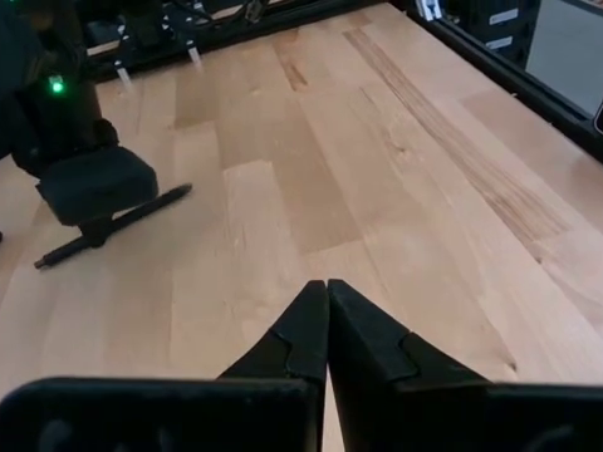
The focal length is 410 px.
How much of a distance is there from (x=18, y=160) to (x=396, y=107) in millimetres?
326

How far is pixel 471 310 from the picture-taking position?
0.798 ft

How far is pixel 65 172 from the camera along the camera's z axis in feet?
0.825

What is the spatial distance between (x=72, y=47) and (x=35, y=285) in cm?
20.4

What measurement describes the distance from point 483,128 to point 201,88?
34.0 centimetres

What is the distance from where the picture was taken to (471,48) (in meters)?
0.456

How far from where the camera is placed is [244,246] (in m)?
0.310

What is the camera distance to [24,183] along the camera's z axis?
1.421 feet

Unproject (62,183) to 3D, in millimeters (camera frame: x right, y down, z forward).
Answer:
(-146, -26, 242)

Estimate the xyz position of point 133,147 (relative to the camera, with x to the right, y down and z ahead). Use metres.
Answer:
(-0.186, -0.087, 0.444)

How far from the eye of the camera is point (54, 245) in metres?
0.351

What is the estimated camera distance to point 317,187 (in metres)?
0.344

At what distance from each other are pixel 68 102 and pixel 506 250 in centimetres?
29.7

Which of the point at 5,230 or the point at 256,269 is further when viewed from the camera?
the point at 5,230

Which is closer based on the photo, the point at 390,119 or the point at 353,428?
the point at 353,428

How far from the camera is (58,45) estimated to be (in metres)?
0.198

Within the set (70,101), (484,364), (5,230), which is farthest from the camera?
(5,230)
